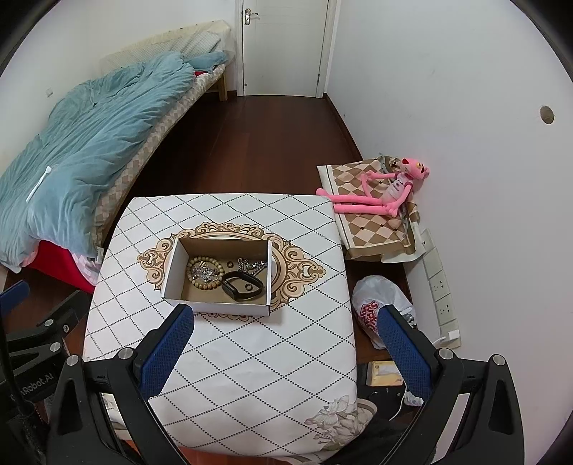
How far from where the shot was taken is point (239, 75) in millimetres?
1771

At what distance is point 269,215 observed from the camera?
507mm

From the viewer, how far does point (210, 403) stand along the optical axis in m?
0.285

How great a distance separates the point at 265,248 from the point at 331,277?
14.3 centimetres

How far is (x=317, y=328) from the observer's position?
373mm

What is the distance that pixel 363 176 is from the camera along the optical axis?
0.871 metres

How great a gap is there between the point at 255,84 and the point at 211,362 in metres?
2.452

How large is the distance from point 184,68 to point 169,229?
51.63 inches

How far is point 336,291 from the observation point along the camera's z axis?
414 mm

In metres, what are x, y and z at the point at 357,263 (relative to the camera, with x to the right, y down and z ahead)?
(0.307, 0.085, 0.905)

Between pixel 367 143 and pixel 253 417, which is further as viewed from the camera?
pixel 367 143

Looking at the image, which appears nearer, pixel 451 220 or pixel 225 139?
pixel 451 220

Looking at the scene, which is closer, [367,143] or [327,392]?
[327,392]

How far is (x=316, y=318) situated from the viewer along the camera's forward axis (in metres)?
0.385

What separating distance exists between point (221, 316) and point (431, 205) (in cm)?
75.8

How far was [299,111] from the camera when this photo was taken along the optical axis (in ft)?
5.841

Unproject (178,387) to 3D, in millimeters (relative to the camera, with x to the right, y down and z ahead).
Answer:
(-187, 254, 292)

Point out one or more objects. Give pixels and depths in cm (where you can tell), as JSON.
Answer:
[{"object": "black band", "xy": [240, 287]}, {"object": "white plastic bag", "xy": [380, 303]}, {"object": "small open cardboard box", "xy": [172, 267], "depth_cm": 35.2}, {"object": "pink plush toy", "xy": [380, 193]}, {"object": "small ring", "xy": [229, 264]}, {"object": "patterned table", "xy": [250, 357], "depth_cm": 33.8}]
